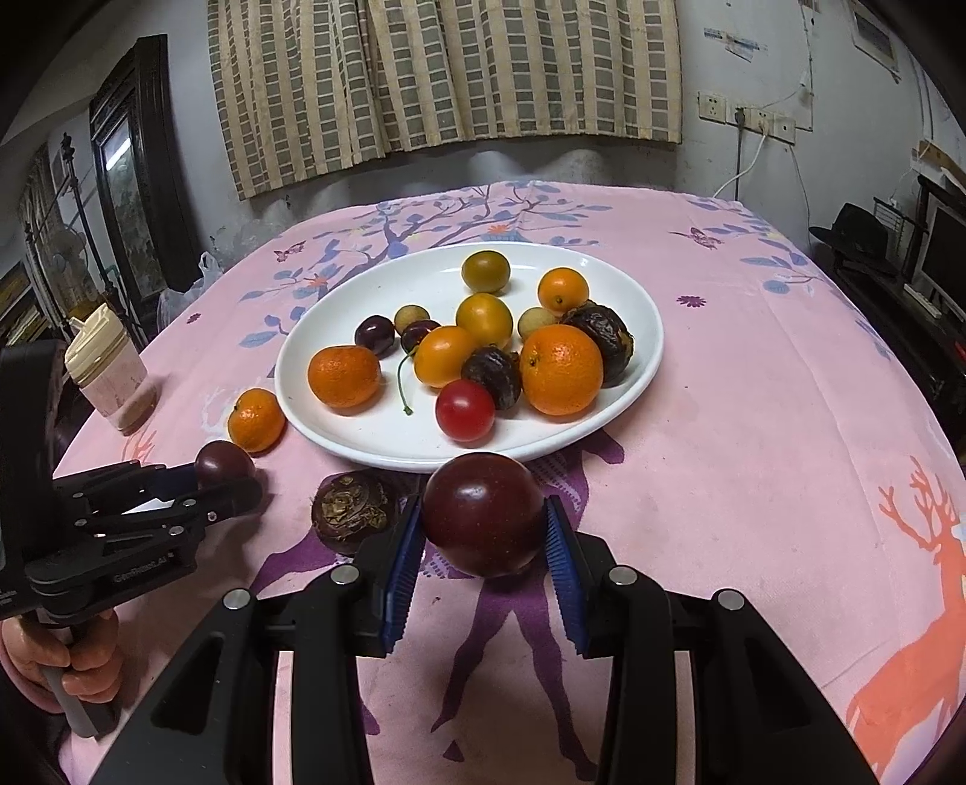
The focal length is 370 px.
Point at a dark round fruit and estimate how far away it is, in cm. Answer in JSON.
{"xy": [484, 519], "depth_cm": 10.1}
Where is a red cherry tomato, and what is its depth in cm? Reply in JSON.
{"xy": [464, 404], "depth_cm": 17.3}
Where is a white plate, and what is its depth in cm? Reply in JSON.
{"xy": [380, 434], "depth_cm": 20.0}
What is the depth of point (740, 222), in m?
0.41
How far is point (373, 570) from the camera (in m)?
0.08
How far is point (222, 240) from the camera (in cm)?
116.9
